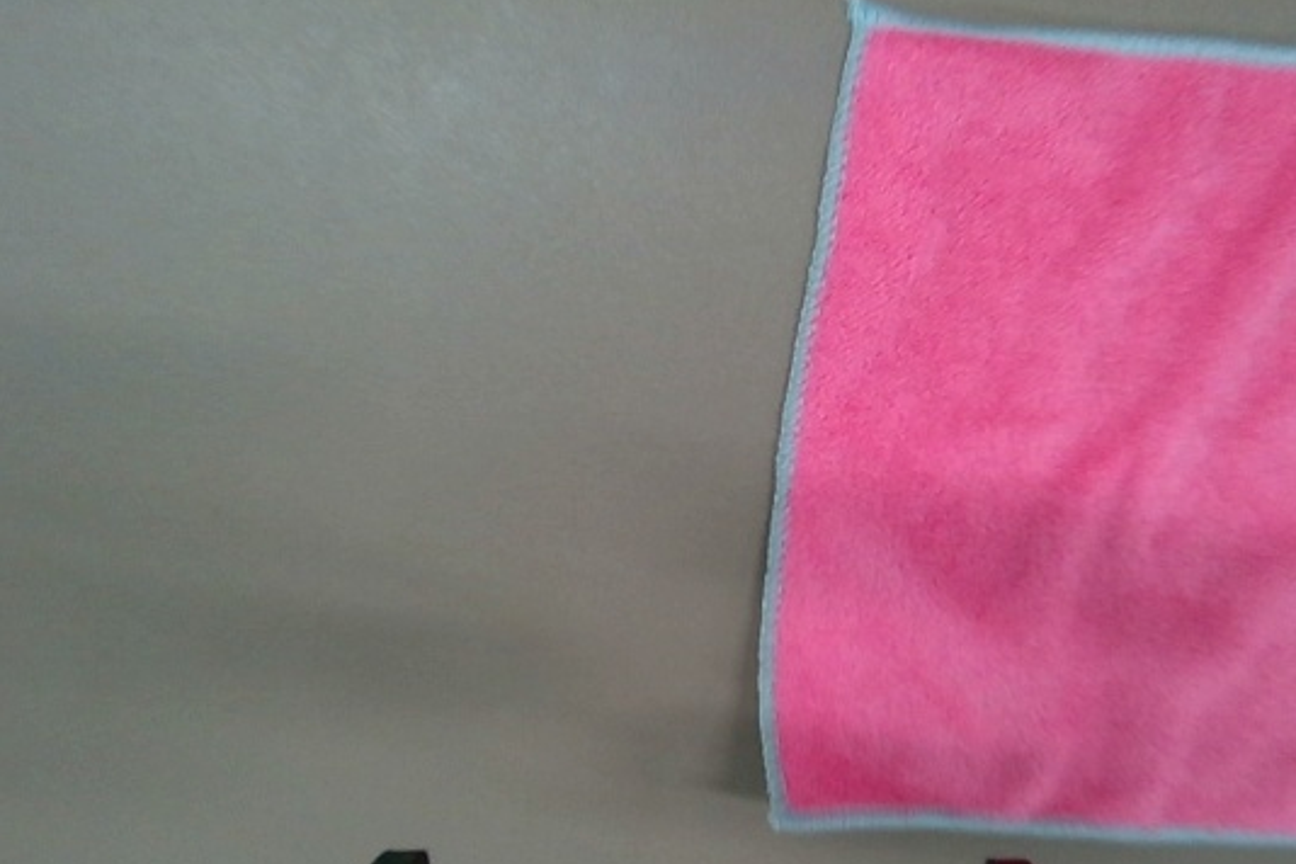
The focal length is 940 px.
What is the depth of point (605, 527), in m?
0.281
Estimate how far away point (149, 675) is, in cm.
28.8
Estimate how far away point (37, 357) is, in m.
0.265
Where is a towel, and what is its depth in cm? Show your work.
Position in the image: (1168, 408)
Edge pixels: (1119, 835), (1207, 41)
Apparent size = √((1207 − 1119)² + (835 − 41)²) = 799 px
Physical size ≈ 24.0 cm
Distance = focal length × physical size ÷ apparent size = 940 × 24.0 ÷ 799 = 28.2 cm
